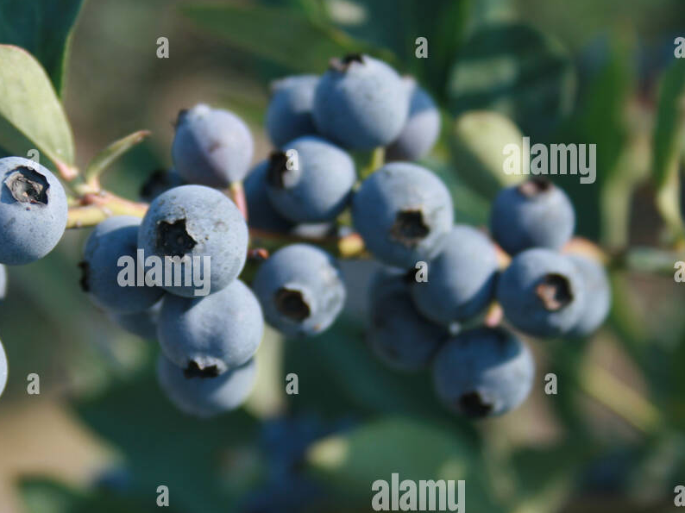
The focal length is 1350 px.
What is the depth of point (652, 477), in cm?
29.1
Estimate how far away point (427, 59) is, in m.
0.246
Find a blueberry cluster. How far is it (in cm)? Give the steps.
Pixel: (310, 284)
Edges: (99, 226), (606, 280)
Size in pixels = √((606 − 99)² + (280 − 226)²) = 510 px
Real size ≈ 7.7 cm
Distance = focal length × real size ÷ size in pixels = 1350 × 7.7 ÷ 510 = 20.4 cm
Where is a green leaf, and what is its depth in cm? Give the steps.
Pixel: (279, 34)
Edges: (185, 15), (392, 59)
Size in pixels = √((392 − 185)² + (59 − 15)²) = 212 px
Real size ≈ 3.5 cm
Distance = focal length × real size ÷ size in pixels = 1350 × 3.5 ÷ 212 = 22.3 cm
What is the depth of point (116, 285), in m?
0.187
